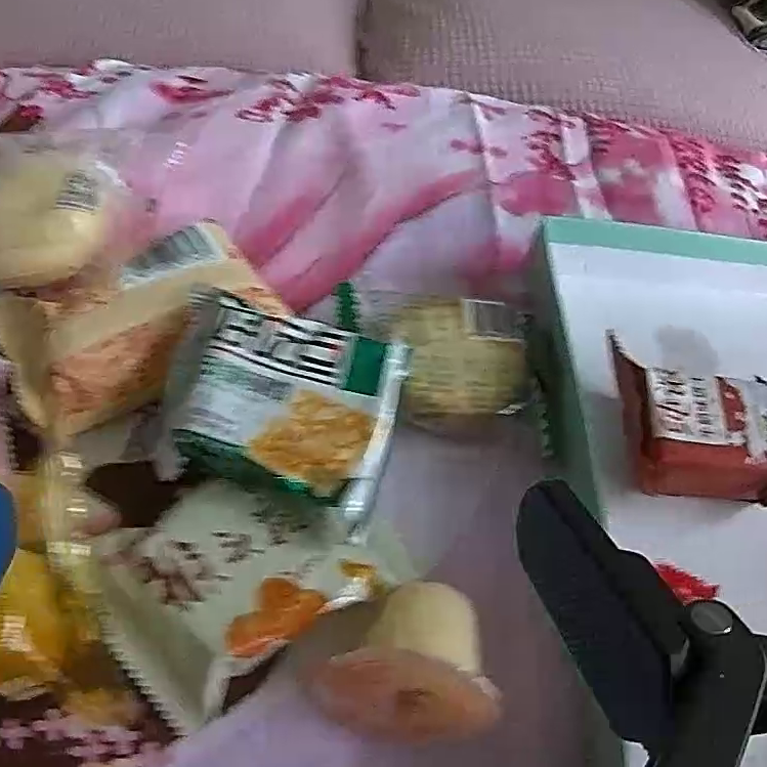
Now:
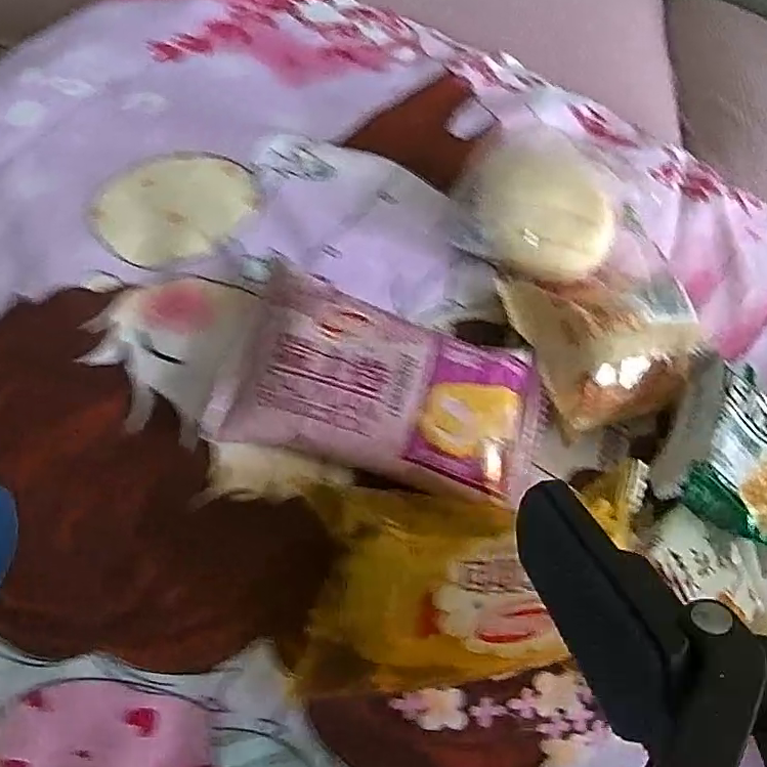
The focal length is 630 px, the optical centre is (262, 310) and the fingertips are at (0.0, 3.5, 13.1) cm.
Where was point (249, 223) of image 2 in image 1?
out of view
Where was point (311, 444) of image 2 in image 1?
out of view
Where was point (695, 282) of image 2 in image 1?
[287, 210]
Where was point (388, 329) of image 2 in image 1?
out of view
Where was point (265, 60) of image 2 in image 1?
out of view
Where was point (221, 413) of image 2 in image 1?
out of view
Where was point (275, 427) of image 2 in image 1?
out of view
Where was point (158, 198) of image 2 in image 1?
out of view
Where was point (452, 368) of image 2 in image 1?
out of view
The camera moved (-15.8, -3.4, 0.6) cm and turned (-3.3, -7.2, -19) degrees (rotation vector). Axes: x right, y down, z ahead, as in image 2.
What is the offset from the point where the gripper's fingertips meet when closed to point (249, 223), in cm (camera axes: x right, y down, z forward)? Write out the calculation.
In image 1: out of view, so can't triangulate
Depth ≈ 24.0 cm
Right of the camera = (x − centre x) × depth ÷ focal length = (249 − 262) × 24.0 ÷ 630 = -0.5 cm
Down from the camera = (y − centre y) × depth ÷ focal length = (223 − 310) × 24.0 ÷ 630 = -3.3 cm
Offset = (right, down, depth) − fingertips = (-0.5, -3.3, 24.0) − (0.0, 3.5, 13.1) = (-0.5, -6.8, 10.9) cm
Between the fingers? no
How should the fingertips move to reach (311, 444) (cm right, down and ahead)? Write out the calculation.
In image 1: out of view, so can't triangulate
Depth ≈ 18.1 cm
Right of the camera = (x − centre x) × depth ÷ focal length = (311 − 262) × 18.1 ÷ 630 = 1.4 cm
Down from the camera = (y − centre y) × depth ÷ focal length = (444 − 310) × 18.1 ÷ 630 = 3.8 cm
Offset = (right, down, depth) − fingertips = (1.4, 3.8, 18.1) − (0.0, 3.5, 13.1) = (1.4, 0.3, 5.0) cm
Between the fingers? no
